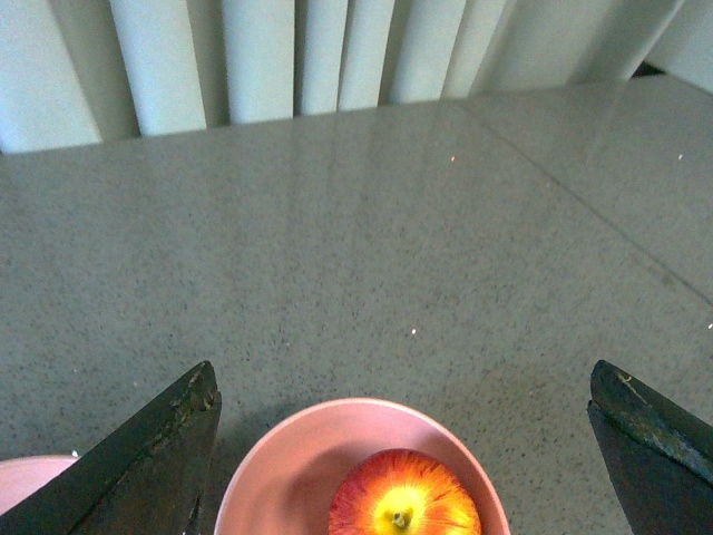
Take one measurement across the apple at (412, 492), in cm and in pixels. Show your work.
Real size ≈ 5.8 cm
Opposite edges: (337, 492), (467, 492)
Apparent size = 467 − 337 = 130 px
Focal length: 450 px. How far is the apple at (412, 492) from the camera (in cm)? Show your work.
Depth = focal length × real size / apparent size = 450 × 5.8 / 130 = 20.1 cm
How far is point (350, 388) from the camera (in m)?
0.305
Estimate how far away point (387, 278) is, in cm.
38.4
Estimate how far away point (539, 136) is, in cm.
62.5
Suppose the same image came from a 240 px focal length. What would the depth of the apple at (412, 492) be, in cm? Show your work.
Depth = focal length × real size / apparent size = 240 × 5.8 / 130 = 10.7 cm
